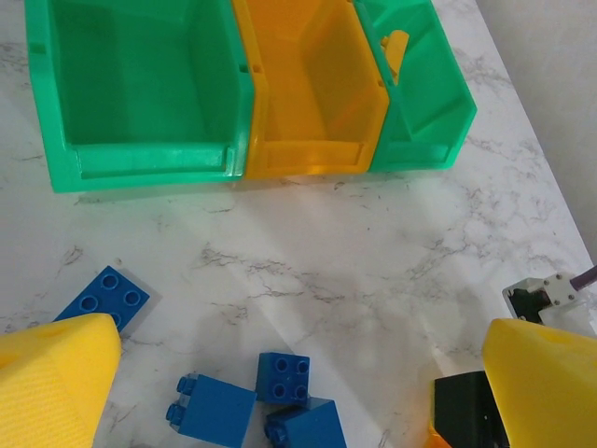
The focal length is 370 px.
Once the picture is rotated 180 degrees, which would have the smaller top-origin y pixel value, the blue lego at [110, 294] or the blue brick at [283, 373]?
the blue brick
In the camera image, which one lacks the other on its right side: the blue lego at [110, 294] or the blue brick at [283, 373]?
the blue brick
